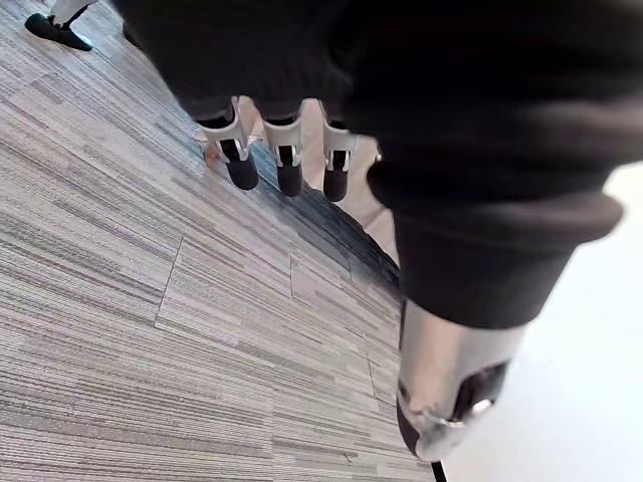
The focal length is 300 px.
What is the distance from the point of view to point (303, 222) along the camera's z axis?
151.1 centimetres

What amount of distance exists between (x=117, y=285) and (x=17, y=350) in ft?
0.646

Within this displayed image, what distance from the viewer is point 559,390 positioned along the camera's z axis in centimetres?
111.7

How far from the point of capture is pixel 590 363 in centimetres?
109.4

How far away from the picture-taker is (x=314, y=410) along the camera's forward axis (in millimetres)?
908

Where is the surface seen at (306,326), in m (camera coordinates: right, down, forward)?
(-0.077, 0.274, 1.087)

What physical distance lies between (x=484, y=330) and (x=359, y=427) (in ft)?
3.659

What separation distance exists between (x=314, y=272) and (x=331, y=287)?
112 mm

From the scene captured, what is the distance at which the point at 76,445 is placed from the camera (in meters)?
0.463

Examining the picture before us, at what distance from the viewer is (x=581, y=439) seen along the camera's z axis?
40.08 inches

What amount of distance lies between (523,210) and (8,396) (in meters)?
0.660

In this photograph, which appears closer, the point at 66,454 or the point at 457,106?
the point at 457,106

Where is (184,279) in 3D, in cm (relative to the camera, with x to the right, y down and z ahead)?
(-37.0, 7.4, 77.9)

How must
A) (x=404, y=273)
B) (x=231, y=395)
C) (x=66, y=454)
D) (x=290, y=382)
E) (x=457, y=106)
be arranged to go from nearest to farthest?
(x=457, y=106) → (x=404, y=273) → (x=66, y=454) → (x=231, y=395) → (x=290, y=382)

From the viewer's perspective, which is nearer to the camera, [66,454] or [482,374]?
[482,374]

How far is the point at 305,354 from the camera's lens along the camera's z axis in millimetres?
1002

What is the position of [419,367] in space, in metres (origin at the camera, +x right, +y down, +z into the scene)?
(0.030, 0.038, 0.098)

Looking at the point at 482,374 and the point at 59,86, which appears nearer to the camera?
the point at 482,374

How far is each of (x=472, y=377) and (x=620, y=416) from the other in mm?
1379

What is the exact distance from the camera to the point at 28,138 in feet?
2.139

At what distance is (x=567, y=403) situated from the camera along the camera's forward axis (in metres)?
1.087

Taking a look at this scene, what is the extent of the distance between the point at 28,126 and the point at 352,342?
46.65 inches

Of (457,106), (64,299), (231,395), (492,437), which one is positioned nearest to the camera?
(457,106)
